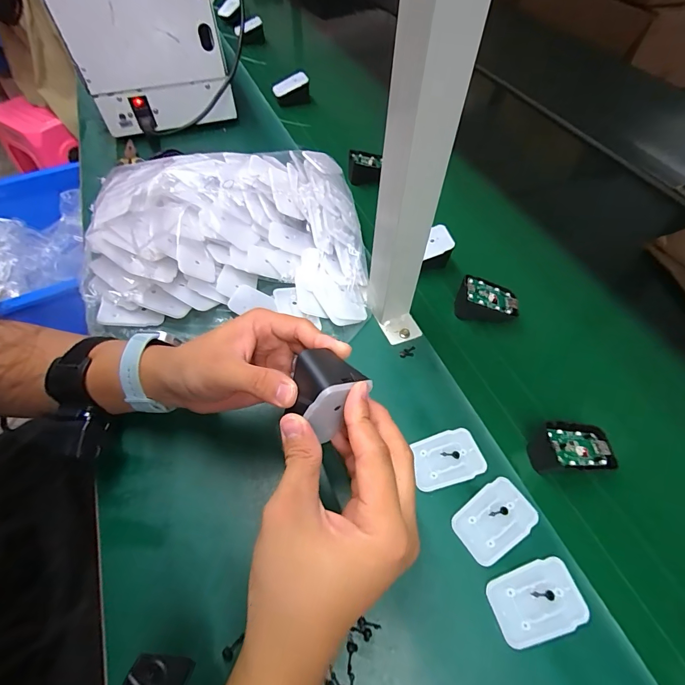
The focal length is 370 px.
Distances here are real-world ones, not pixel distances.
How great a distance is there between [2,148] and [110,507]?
1.645 m

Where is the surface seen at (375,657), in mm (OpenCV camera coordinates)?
(23, 221, 262)

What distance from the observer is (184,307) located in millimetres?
416

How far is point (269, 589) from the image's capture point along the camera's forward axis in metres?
0.186

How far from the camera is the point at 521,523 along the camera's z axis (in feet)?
1.014

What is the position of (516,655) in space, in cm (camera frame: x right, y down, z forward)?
(12.2, 22.0, 26.2)

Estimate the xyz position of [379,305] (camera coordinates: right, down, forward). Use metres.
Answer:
(0.043, -0.044, 0.433)

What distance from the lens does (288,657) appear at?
0.181 metres

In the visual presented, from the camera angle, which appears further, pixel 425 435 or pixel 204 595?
pixel 425 435

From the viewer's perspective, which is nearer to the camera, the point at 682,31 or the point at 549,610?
the point at 549,610

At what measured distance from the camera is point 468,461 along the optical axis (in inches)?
13.20

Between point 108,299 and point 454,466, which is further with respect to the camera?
point 108,299

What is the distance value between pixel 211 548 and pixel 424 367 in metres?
0.257

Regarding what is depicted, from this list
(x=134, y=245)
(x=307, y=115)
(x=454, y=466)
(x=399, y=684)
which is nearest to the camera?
(x=399, y=684)

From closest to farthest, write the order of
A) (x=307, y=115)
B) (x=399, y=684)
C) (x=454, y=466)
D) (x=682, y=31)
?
(x=399, y=684) < (x=454, y=466) < (x=307, y=115) < (x=682, y=31)

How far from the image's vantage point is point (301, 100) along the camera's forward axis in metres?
0.741

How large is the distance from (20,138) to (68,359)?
148.3cm

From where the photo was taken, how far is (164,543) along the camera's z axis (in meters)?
0.303

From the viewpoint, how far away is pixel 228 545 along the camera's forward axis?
1.010ft

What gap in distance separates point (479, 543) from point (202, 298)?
1.198 feet

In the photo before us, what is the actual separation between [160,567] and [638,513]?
404 mm

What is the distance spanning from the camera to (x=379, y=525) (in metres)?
0.189

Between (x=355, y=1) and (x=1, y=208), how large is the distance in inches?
50.99
